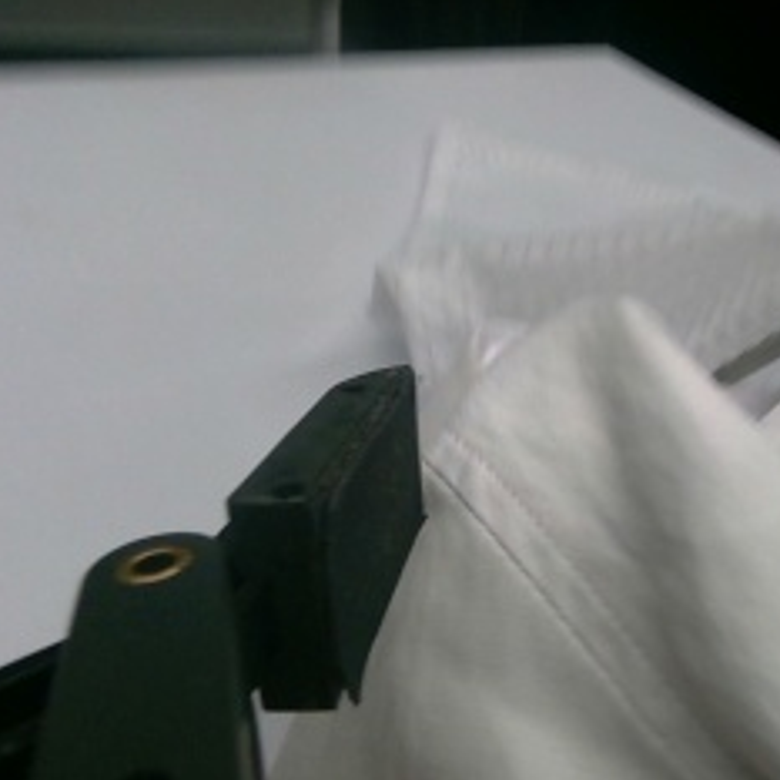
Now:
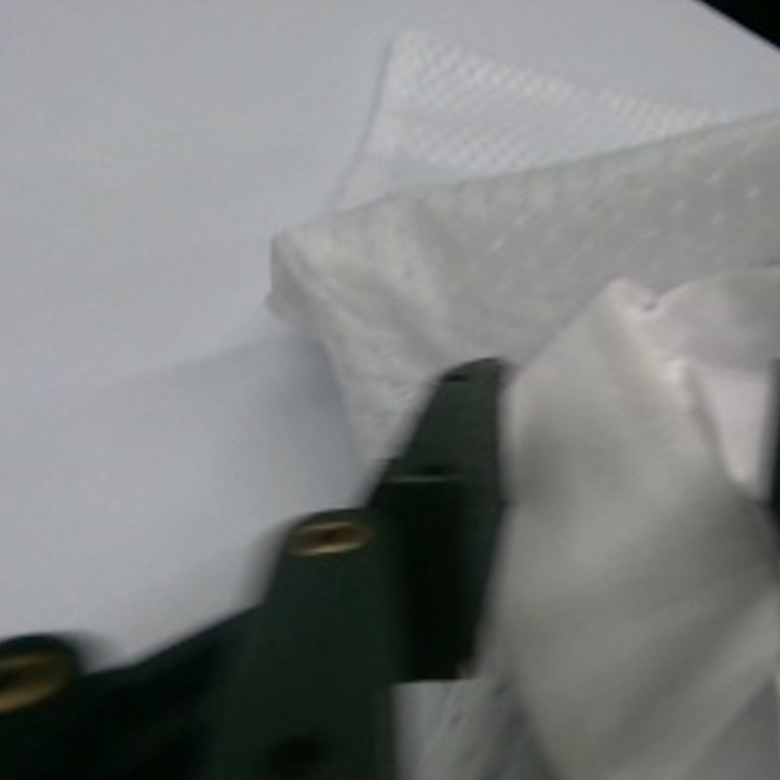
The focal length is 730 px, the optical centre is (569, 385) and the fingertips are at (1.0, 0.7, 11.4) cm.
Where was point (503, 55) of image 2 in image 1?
[528, 146]
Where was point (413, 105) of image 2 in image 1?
[455, 181]
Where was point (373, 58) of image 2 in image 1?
[420, 149]
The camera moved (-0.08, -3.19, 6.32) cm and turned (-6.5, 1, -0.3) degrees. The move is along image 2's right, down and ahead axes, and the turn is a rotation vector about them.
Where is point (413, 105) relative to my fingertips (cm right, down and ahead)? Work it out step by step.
Same point in image 1: (455, 181)
Lens distortion: small, but the parallax is too slight for a reliable depth
Estimated depth ~ 27.0 cm
Right of the camera = (x - centre x) * depth / focal length = (413 - 569) * 27.0 / 730 = -5.8 cm
Down from the camera = (y - centre y) * depth / focal length = (105 - 385) * 27.0 / 730 = -10.4 cm
Offset = (right, down, depth) - fingertips = (-5.8, -10.4, 27.0) - (1.0, 0.7, 11.4) = (-6.8, -11.1, 15.6) cm
Is that point where the fingertips would close? no
